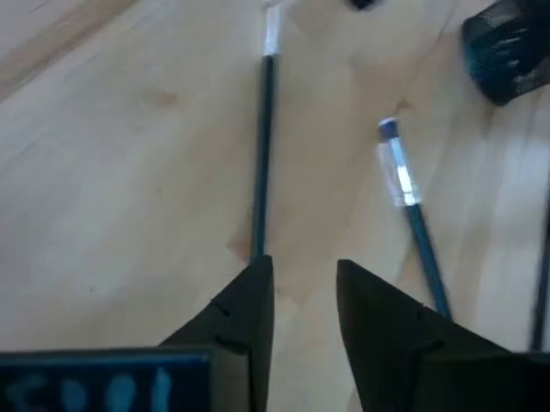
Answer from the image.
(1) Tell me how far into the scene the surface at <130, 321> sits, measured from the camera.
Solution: ~12.1 centimeters
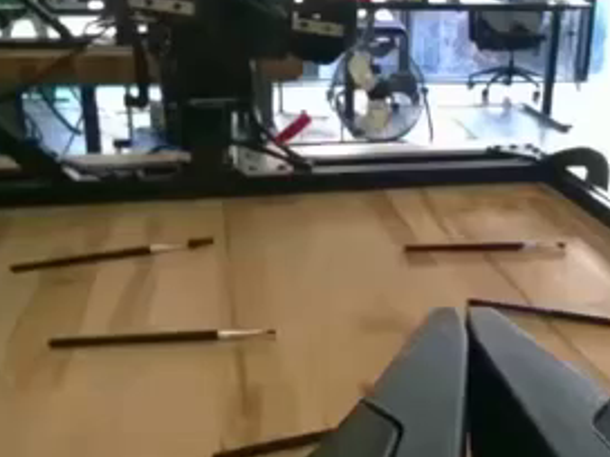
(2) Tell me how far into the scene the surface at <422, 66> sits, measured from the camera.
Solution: ~453.8 centimeters
